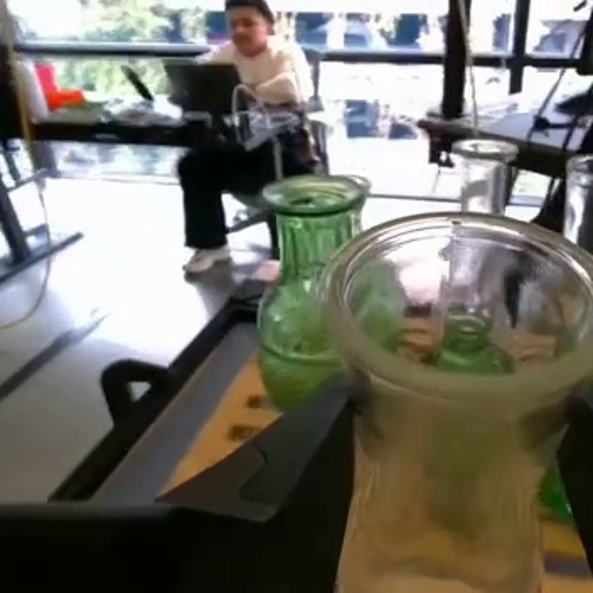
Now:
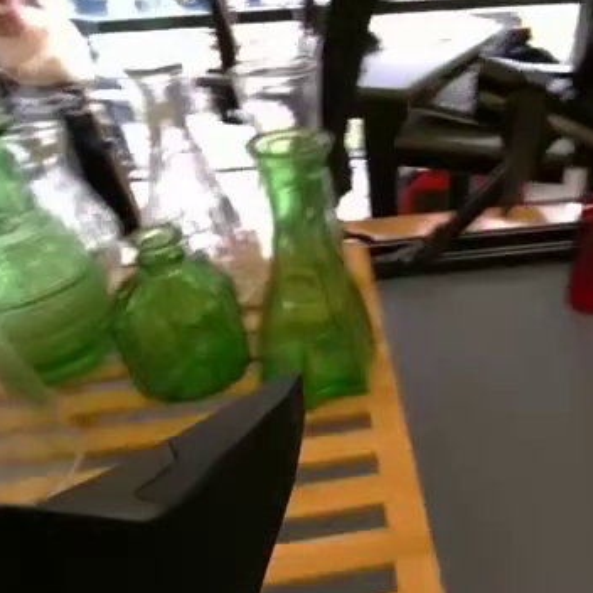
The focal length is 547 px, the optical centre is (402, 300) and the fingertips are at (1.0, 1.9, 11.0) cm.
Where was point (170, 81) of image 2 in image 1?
[494, 166]
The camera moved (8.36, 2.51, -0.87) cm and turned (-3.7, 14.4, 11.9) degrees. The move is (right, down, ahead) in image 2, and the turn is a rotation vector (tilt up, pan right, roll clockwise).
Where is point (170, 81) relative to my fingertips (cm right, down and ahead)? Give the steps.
Match in image 1: (494, 166)
Lens distortion: small
With the camera's turn undone = (494, 166) rotated by (3.7, -14.4, -11.9) degrees = (323, 127)
Shift in x = 323 - 170 = 153 px
Pixels from centre = 323 - 402 = -79 px
Depth = (focal length * move right - pixels from centre * move ahead) / shift = (547 * 8.36 - (-79) * (-0.87)) / 153 = (4572.92 - 68.73) / 153 = 4504.19 / 153 = 29.4 cm
Right of the camera ~ -12.6 cm
Down from the camera ~ -11.9 cm
From the fingertips = (right, down, depth) - fingertips = (-12.6, -11.9, 29.4) - (1.0, 1.9, 11.0) = (-13.6, -13.8, 18.4) cm
If I closed now, would that point be between the fingertips? no
